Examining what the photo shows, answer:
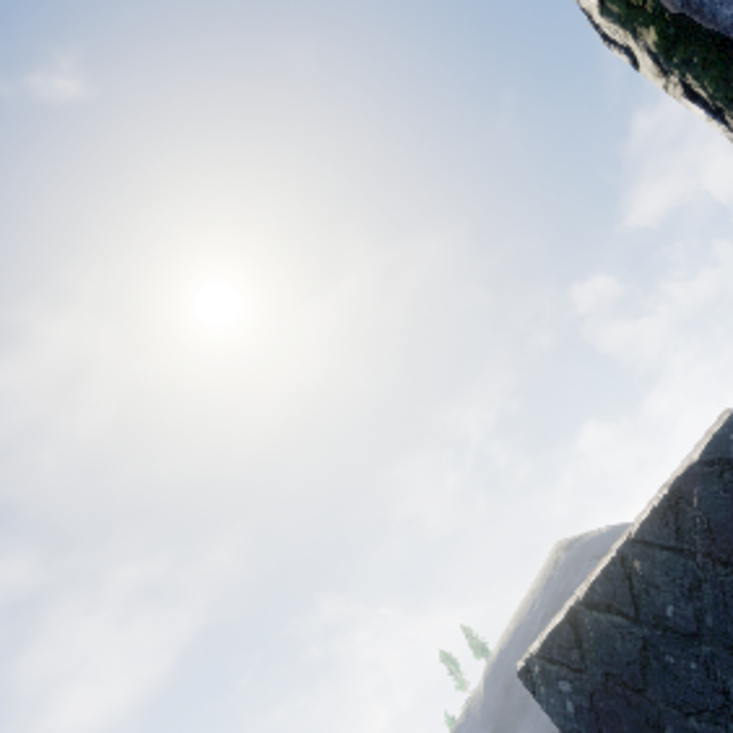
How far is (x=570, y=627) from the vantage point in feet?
8.41

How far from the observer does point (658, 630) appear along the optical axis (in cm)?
229

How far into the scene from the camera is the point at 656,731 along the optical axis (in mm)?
2377

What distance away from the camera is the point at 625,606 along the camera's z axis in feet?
7.78

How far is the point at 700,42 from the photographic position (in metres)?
1.38

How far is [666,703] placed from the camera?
232 centimetres

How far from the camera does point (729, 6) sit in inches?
51.6

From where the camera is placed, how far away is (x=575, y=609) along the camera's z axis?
253 cm

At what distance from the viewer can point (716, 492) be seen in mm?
2057

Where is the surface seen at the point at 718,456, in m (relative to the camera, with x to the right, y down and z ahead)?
(0.91, 0.23, 2.03)
